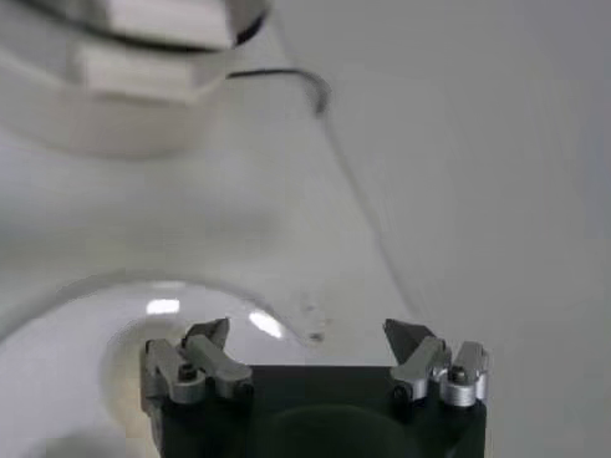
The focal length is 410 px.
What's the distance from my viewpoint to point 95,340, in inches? About 11.8 in
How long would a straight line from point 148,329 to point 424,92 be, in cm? About 42.2 cm
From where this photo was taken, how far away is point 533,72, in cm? About 40.0 cm
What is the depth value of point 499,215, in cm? About 43.8 cm
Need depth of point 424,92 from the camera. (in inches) About 20.4 in
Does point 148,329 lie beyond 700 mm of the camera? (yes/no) No
